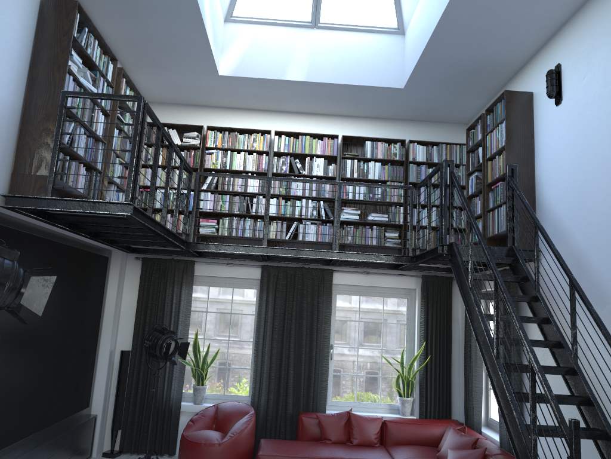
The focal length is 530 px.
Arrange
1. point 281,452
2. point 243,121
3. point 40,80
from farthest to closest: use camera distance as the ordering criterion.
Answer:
point 243,121 > point 281,452 > point 40,80

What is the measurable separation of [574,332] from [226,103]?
5101 millimetres

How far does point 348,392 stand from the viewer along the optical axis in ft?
22.4

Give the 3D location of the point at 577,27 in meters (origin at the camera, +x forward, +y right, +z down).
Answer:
(4.60, 2.37, -1.57)

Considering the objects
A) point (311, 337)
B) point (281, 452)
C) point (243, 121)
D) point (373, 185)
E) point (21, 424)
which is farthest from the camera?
point (243, 121)

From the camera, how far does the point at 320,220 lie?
6.88 m

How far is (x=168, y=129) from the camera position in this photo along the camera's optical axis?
23.0 ft

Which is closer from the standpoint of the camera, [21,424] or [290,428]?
[21,424]

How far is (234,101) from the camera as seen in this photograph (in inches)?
281

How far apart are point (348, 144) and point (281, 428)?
3772 mm

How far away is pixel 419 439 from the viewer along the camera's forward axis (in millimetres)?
6184

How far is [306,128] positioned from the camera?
7.34 meters

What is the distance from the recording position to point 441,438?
20.4 feet

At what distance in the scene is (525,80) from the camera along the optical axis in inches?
220

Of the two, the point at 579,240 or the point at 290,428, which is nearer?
the point at 579,240

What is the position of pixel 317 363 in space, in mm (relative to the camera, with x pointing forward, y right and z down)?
(6680, 155, 1953)

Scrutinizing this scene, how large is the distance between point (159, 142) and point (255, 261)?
2752 mm

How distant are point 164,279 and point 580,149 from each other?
493cm

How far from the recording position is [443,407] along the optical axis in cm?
661

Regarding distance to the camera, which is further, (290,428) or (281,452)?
(290,428)

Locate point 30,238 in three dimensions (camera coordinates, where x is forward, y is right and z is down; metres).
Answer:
(4.55, -2.37, 0.26)

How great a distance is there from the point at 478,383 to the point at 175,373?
12.0 ft

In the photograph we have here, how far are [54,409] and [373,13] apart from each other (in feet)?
18.2
